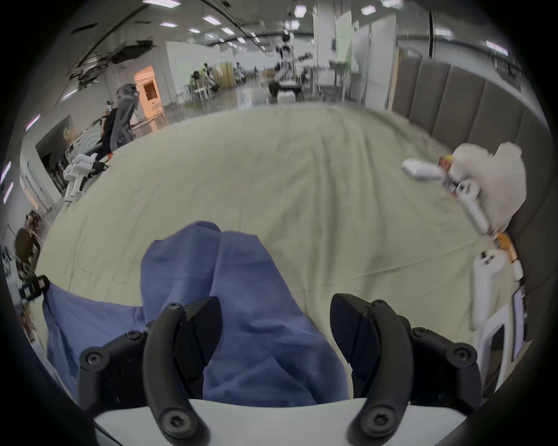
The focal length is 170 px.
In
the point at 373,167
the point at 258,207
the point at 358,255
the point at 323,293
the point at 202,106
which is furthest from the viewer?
the point at 202,106

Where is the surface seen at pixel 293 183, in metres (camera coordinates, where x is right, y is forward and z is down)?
(0.021, 0.243, -0.060)

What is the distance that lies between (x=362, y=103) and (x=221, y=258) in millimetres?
3537

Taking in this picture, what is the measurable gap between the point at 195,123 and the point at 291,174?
23.21 inches

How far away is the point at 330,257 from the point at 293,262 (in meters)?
0.040

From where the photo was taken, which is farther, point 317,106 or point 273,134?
point 317,106

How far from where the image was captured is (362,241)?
174 millimetres

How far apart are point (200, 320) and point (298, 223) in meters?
0.145

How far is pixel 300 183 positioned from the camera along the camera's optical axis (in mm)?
243

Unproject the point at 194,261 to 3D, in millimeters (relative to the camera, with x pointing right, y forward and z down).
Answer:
(-78, 138, 35)

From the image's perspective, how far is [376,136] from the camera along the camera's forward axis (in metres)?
0.352

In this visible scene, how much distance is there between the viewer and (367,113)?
48.9 centimetres

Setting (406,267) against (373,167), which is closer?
(406,267)

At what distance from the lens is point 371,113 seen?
48.2 centimetres

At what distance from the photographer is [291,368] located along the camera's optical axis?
102 mm

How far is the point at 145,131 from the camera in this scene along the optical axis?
3051mm

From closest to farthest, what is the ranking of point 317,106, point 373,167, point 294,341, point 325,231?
point 294,341
point 325,231
point 373,167
point 317,106

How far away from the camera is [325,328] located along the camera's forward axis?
12.4cm

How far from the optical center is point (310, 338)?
0.112 meters

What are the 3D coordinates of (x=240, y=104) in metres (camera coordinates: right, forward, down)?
(-0.804, 2.816, -2.472)

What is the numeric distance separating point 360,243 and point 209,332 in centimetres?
17.3

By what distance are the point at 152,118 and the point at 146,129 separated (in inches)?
49.85

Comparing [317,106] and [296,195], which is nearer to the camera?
[296,195]
